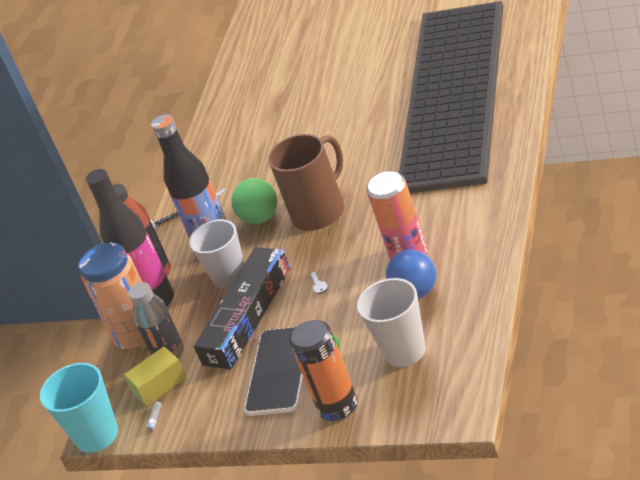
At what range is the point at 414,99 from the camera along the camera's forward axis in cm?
257.1

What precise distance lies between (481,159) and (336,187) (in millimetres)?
210

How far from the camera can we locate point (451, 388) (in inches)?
83.55

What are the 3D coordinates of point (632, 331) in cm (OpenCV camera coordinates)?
(60.8, 17.8, 331.5)

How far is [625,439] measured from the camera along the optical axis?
3118 mm

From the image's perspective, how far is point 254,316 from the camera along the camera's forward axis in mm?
2300

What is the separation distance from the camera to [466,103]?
2522 mm

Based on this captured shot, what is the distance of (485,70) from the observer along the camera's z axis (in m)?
2.570

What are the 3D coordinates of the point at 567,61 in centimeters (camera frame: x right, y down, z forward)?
(51.7, -37.3, 356.2)

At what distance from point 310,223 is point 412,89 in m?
0.308

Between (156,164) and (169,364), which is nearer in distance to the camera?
(169,364)

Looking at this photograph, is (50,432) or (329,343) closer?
(329,343)

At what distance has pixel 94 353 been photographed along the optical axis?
371.3 centimetres

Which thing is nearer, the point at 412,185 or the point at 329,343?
the point at 329,343

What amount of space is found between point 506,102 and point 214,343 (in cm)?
60.4

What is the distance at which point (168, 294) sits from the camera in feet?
7.842

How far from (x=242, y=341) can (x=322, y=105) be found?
1.704 feet
